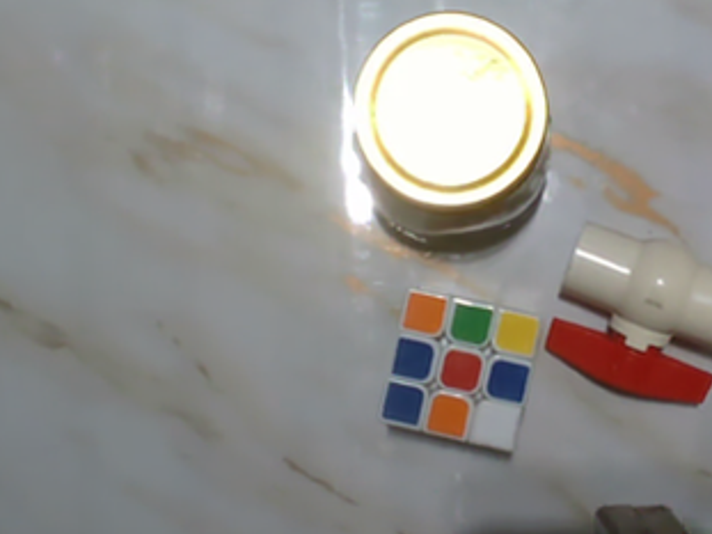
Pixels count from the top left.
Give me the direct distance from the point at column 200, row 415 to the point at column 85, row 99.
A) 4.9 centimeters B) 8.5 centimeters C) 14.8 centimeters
C
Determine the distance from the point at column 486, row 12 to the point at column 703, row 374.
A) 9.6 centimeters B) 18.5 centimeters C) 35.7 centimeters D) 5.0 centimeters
B
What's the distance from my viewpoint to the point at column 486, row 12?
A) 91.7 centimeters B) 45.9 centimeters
B
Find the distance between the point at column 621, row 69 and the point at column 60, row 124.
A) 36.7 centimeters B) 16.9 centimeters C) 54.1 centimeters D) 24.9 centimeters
D
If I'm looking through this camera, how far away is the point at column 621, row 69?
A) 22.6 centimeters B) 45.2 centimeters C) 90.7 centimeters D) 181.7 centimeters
B
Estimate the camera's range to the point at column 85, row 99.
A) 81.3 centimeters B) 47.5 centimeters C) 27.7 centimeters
B
